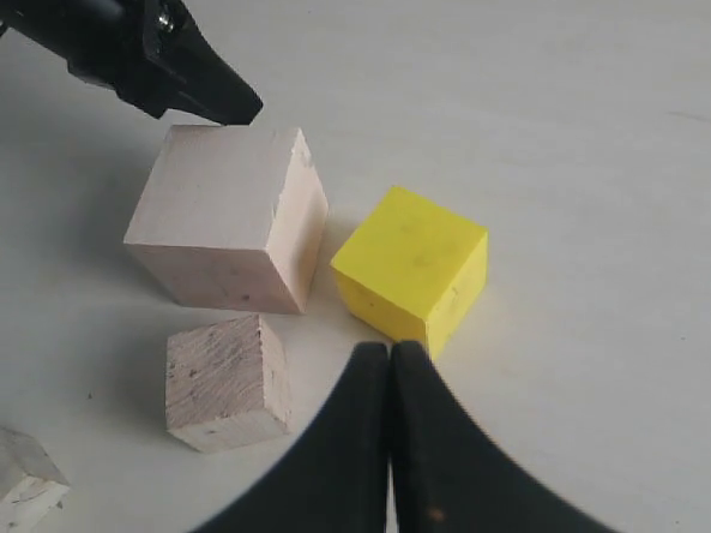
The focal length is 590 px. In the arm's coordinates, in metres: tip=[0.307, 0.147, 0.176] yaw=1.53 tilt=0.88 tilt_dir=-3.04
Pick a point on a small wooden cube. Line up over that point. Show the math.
Small wooden cube: at (228, 223)
Where the gripper would land: (439, 487)
Error right in the picture ~ -0.099 m
Error up in the picture ~ 0.115 m
Picture right, in the arm's axes = (cos(yaw), sin(yaw)) = (cos(1.53), sin(1.53)) = (0.041, 0.999)
Picture up, in the arm's axes = (-sin(yaw), cos(yaw)) = (-0.999, 0.041)
Move = error right * picture right + error up * picture up = -0.099 * (0.041, 0.999) + 0.115 * (-0.999, 0.041) = (-0.119, -0.094) m
New position = tip + move = (0.307, 0.147) + (-0.119, -0.094) = (0.188, 0.053) m
Distance to move = sqrt((-0.119)**2 + (-0.094)**2) = 0.152 m
Lined up to begin with (within 0.02 m)? 0.152 >= 0.02, so no
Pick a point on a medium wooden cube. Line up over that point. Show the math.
Medium wooden cube: at (32, 484)
Where the gripper would land: (439, 487)
Error right in the picture ~ -0.198 m
Error up in the picture ~ -0.001 m
Picture right, in the arm's axes = (cos(yaw), sin(yaw)) = (cos(1.53), sin(1.53)) = (0.041, 0.999)
Picture up, in the arm's axes = (-sin(yaw), cos(yaw)) = (-0.999, 0.041)
Move = error right * picture right + error up * picture up = -0.198 * (0.041, 0.999) + (-0.001) * (-0.999, 0.041) = (-0.007, -0.198) m
New position = tip + move = (0.307, 0.147) + (-0.007, -0.198) = (0.300, -0.051) m
Distance to move = sqrt((-0.007)**2 + (-0.198)**2) = 0.198 m
Lined up to begin with (within 0.02 m)? 0.198 >= 0.02, so no
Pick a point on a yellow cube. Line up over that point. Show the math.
Yellow cube: at (411, 268)
Where the gripper would land: (439, 487)
Error right in the picture ~ -0.008 m
Error up in the picture ~ 0.096 m
Picture right, in the arm's axes = (cos(yaw), sin(yaw)) = (cos(1.53), sin(1.53)) = (0.041, 0.999)
Picture up, in the arm's axes = (-sin(yaw), cos(yaw)) = (-0.999, 0.041)
Move = error right * picture right + error up * picture up = -0.008 * (0.041, 0.999) + 0.096 * (-0.999, 0.041) = (-0.096, -0.004) m
New position = tip + move = (0.307, 0.147) + (-0.096, -0.004) = (0.211, 0.143) m
Distance to move = sqrt((-0.096)**2 + (-0.004)**2) = 0.096 m
Lined up to begin with (within 0.02 m)? 0.096 >= 0.02, so no
